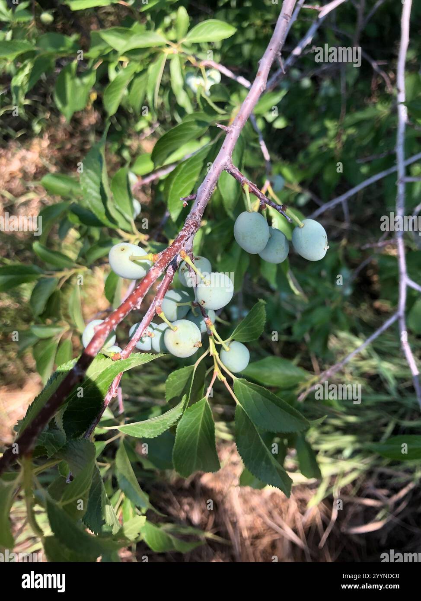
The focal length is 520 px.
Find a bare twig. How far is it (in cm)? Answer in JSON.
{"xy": [350, 356], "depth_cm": 40.1}
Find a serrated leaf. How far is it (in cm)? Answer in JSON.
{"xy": [96, 391], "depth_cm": 24.6}
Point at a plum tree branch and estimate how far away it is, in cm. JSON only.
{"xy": [256, 190], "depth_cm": 25.7}
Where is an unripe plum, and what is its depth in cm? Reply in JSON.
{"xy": [125, 263], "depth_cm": 28.3}
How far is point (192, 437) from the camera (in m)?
0.287
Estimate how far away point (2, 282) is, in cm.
38.8
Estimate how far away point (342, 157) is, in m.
0.565
